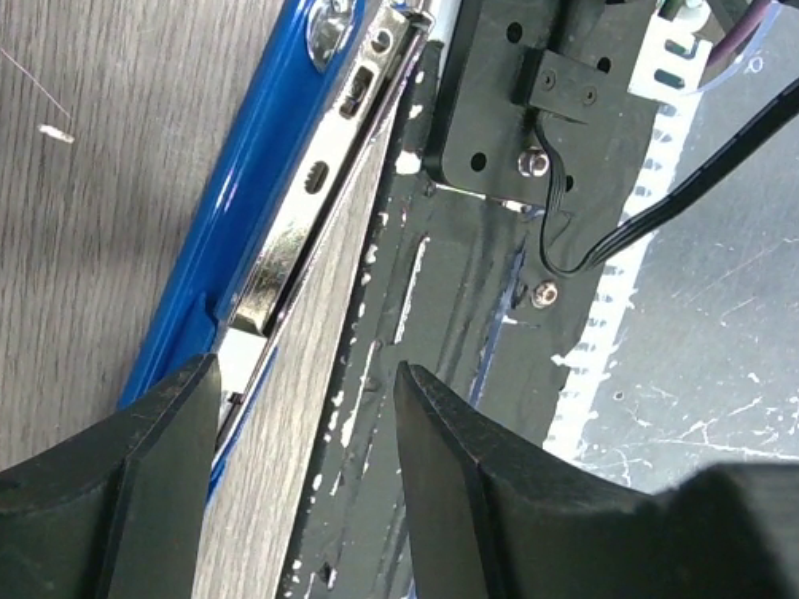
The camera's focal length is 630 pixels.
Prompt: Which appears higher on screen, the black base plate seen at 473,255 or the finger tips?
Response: In the picture, the black base plate seen at 473,255 appears higher than the finger tips.

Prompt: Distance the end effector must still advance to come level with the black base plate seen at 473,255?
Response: It's 73 millimetres.

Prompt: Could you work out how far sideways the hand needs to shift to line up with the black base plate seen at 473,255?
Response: Approximately 59 millimetres right.

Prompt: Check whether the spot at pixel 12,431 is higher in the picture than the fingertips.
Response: No.

